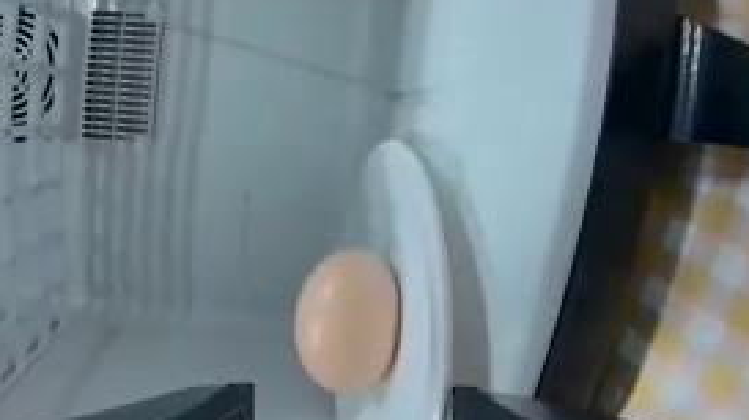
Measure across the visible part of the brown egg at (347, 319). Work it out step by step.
Actual size ≈ 5.4 cm
Edges: (347, 248), (347, 393)
Apparent size = 393 - 248 = 145 px
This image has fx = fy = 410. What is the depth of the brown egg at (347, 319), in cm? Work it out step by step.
Depth = focal length · actual size / apparent size = 410 · 5.4 / 145 = 15.3 cm
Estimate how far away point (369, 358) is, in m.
0.14
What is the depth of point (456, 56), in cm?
14.4
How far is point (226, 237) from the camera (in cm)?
28.4
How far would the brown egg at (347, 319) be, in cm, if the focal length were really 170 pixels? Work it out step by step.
Depth = focal length · actual size / apparent size = 170 · 5.4 / 145 = 6.3 cm
